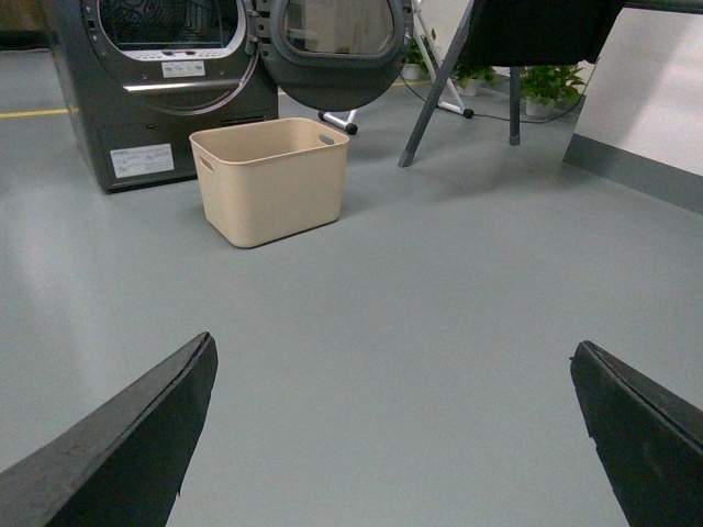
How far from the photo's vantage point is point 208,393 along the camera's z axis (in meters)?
0.098

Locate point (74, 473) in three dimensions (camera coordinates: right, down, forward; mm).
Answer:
(-38, 28, 60)

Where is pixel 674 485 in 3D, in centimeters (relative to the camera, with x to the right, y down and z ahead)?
(5.4, 3.6, 7.3)

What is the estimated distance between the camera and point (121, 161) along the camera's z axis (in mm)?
1254

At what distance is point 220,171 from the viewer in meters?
1.035

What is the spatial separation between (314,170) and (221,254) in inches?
12.67

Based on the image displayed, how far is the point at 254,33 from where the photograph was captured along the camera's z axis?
4.245 feet

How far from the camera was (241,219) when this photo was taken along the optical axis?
3.569 ft

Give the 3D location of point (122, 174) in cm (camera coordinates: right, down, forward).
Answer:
(-66.6, -27.9, 127.1)

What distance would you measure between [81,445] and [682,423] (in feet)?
0.313

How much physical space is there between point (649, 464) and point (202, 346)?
88 mm

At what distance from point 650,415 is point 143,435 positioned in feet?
0.285

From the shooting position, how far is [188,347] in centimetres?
9.2

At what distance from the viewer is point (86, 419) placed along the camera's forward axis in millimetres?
71

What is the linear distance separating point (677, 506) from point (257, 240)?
3.647 feet

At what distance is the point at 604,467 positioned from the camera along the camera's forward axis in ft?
0.297

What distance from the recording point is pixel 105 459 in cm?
6.3
